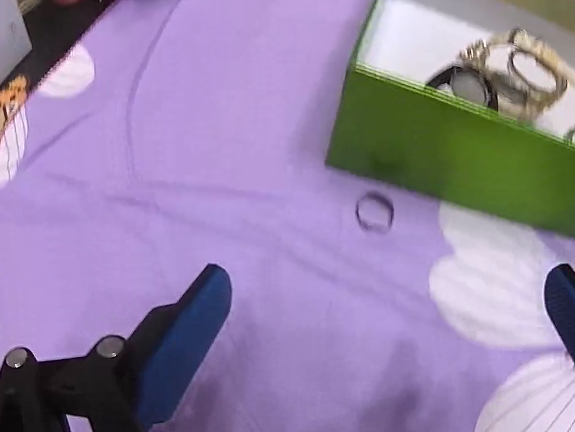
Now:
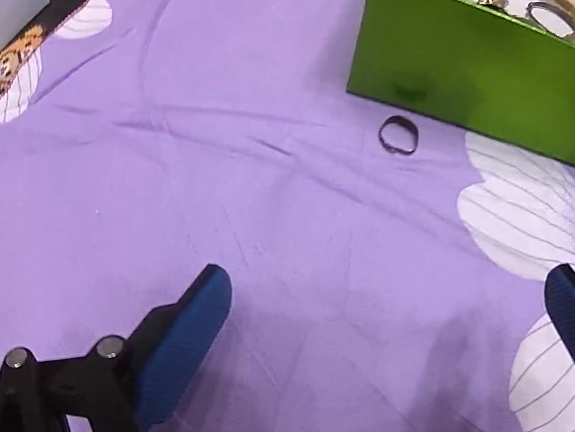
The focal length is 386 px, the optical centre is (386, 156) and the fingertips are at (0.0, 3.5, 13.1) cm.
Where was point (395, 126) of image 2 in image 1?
[372, 202]
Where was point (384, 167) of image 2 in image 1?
[360, 246]
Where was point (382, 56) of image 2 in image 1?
[359, 136]
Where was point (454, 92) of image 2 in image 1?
[429, 167]
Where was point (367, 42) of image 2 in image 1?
[345, 125]
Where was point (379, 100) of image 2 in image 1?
[356, 172]
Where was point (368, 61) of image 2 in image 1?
[346, 140]
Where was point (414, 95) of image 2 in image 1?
[390, 168]
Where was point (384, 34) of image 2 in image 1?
[360, 122]
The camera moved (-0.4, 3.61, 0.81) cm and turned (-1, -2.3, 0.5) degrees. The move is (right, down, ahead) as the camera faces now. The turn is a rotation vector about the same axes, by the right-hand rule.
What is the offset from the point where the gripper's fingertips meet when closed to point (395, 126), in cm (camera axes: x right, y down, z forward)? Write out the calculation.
In image 1: (372, 202)
Lens distortion: small
With the camera's turn undone = (372, 202) rotated by (1, 2.3, -0.5) degrees = (388, 195)
Shift in y = 195 - 126 = 69 px
Pixels from centre = 195 - 156 = 39 px
Depth = (focal length · move down - pixels from centre · move ahead) / shift = (386 · 3.61 - 39 · 0.81) / 69 = (1393.46 - 31.59) / 69 = 1361.87 / 69 = 19.7 cm
Right of the camera = (x - centre x) · depth / focal length = (395 - 386) · 19.7 / 386 = 0.5 cm
Down from the camera = (y - centre y) · depth / focal length = (126 - 156) · 19.7 / 386 = -1.5 cm
Offset = (right, down, depth) - fingertips = (0.5, -1.5, 19.7) - (0.0, 3.5, 13.1) = (0.5, -5.0, 6.6) cm
Is that point where the fingertips would close? no
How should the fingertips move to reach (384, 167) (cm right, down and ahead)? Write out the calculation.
In image 1: (360, 246)
Lens distortion: small
With the camera's turn undone = (360, 246) rotated by (1, 2.3, -0.5) degrees = (376, 239)
Shift in y = 239 - 167 = 72 px
Pixels from centre = 239 - 156 = 83 px
Depth = (focal length · move down - pixels from centre · move ahead) / shift = (386 · 3.61 - 83 · 0.81) / 72 = (1393.46 - 67.23) / 72 = 1326.23 / 72 = 18.4 cm
Right of the camera = (x - centre x) · depth / focal length = (384 - 386) · 18.4 / 386 = -0.1 cm
Down from the camera = (y - centre y) · depth / focal length = (167 - 156) · 18.4 / 386 = 0.5 cm
Offset = (right, down, depth) - fingertips = (-0.1, 0.5, 18.4) - (0.0, 3.5, 13.1) = (-0.1, -3.0, 5.3) cm
Is that point where the fingertips would close? no
